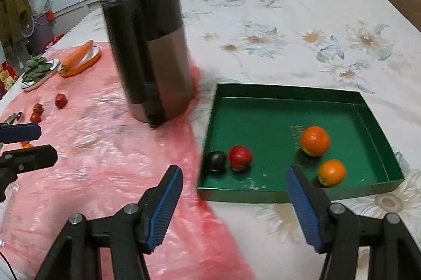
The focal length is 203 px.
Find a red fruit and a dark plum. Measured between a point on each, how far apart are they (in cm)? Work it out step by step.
Red fruit: pixel (240, 157), depth ~ 26.0 cm
Dark plum: pixel (216, 160), depth ~ 26.0 cm
Difference in the image plane ~ 3.2 cm
Depth difference = 26.0 - 26.0 = 0.0 cm
Total distance = sqrt(difference in the image plane**2 + depth difference**2) = sqrt(3.2**2 + 0.0**2) = 3.2 cm
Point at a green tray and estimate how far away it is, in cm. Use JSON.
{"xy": [259, 111], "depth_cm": 36.4}
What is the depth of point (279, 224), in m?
0.21
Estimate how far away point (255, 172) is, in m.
0.27
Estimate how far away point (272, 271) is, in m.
0.17
